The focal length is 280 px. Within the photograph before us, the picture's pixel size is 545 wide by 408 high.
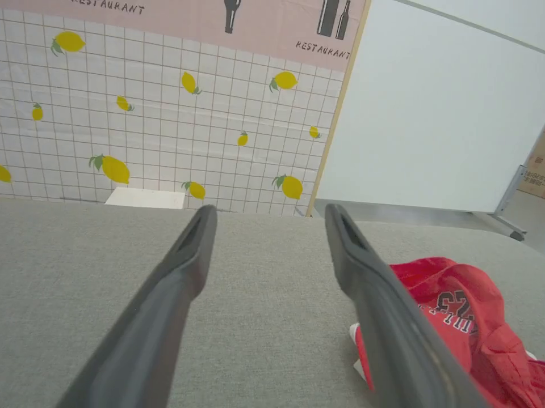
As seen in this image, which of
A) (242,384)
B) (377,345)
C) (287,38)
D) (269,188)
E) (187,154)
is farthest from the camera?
(269,188)

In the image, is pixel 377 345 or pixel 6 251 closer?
pixel 377 345

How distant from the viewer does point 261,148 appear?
3.030 feet

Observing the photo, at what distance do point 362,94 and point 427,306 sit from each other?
95.6cm

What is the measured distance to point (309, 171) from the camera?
99.9 centimetres

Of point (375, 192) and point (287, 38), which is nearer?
point (287, 38)

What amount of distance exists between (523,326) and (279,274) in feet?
1.023

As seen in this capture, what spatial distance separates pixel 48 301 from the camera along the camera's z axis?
0.249m

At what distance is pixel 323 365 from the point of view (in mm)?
251

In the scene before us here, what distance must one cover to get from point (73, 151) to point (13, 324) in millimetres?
754

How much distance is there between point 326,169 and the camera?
3.879 feet

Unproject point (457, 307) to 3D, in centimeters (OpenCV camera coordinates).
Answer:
(16.9, 9.5, 26.1)

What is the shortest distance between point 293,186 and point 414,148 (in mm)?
607

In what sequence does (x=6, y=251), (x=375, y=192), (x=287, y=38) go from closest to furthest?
(x=6, y=251), (x=287, y=38), (x=375, y=192)

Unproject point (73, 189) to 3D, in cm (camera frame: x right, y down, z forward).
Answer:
(-65.5, -4.8, 87.0)

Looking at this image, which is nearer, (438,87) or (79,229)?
(79,229)

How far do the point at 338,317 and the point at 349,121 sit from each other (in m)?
0.942

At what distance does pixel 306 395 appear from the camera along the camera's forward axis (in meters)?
0.227

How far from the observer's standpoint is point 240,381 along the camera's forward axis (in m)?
0.226

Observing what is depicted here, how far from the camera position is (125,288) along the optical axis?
278mm

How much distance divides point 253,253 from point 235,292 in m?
0.076

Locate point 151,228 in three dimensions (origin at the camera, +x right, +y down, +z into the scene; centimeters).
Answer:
(-16.9, 3.3, 38.0)

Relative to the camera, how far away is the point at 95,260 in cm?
30.4
